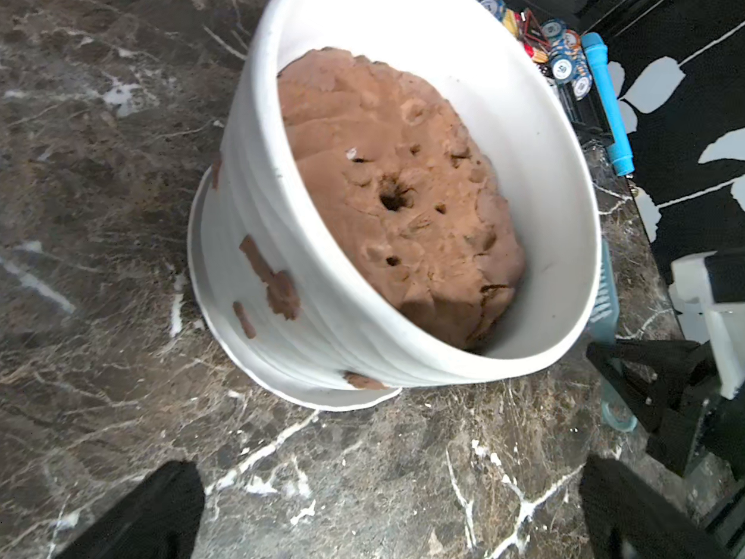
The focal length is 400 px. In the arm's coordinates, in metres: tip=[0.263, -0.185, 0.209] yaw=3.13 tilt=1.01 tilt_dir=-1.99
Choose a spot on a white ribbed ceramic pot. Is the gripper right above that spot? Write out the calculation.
White ribbed ceramic pot: pixel (366, 3)
Spot straight below the gripper: (219, 453)
Offset right in the image ≈ 0.013 m
Offset up in the image ≈ 0.212 m
Image right, in the arm's axes = (cos(yaw), sin(yaw)) = (cos(3.13), sin(3.13)) = (-1.000, 0.012)
Image up, in the arm's axes = (-sin(yaw), cos(yaw)) = (-0.012, -1.000)
Move = offset right × image right + offset up × image up = 0.013 × (-1.000, 0.012) + 0.212 × (-0.012, -1.000) = (-0.016, -0.212) m
Goal = tip + move = (0.263, -0.185) + (-0.016, -0.212) = (0.247, -0.397) m
Length of the move = √((-0.016)² + (-0.212)²) = 0.213 m
Lined up (within 0.02 m)? 0.213 ≥ 0.02, so no
